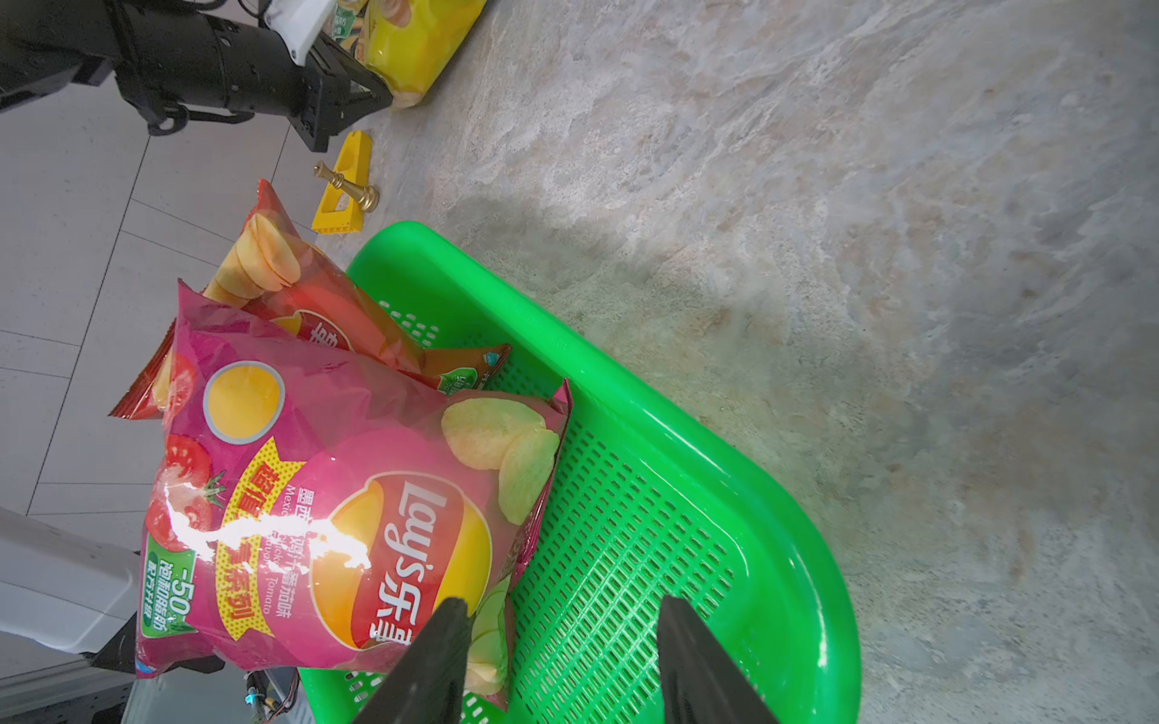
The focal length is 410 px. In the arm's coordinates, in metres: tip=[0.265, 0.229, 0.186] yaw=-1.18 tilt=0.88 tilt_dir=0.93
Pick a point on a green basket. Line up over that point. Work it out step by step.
Green basket: at (666, 516)
Where the gripper would land: (719, 548)
Offset right in the picture ≈ -0.031 m
Offset up in the picture ≈ 0.015 m
Picture right, in the arm's axes = (cos(yaw), sin(yaw)) = (cos(-1.18), sin(-1.18)) = (0.381, -0.925)
Picture up, in the arm's axes = (-sin(yaw), cos(yaw)) = (0.925, 0.381)
Move = offset right * picture right + offset up * picture up = -0.031 * (0.381, -0.925) + 0.015 * (0.925, 0.381) = (0.002, 0.034) m
New position = tip + move = (0.265, 0.229) + (0.002, 0.034) = (0.267, 0.263) m
Distance to move = sqrt(0.002^2 + 0.034^2) = 0.034 m
Lined up before the move (within 0.02 m)? 0.034 >= 0.02, so no
